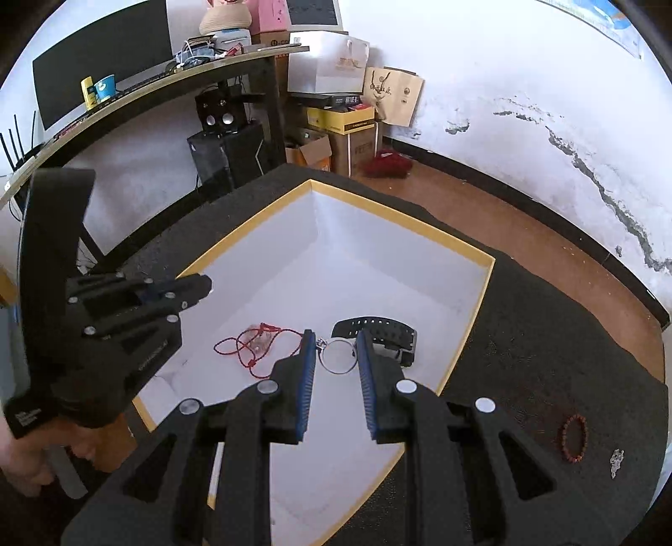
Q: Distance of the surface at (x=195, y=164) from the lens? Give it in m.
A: 1.060
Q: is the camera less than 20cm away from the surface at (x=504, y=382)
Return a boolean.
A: False
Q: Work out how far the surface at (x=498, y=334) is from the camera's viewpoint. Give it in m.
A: 0.280
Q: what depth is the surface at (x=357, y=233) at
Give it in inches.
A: 12.7
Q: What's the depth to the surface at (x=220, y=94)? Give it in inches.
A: 29.0
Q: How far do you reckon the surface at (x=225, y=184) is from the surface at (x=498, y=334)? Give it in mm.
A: 1138
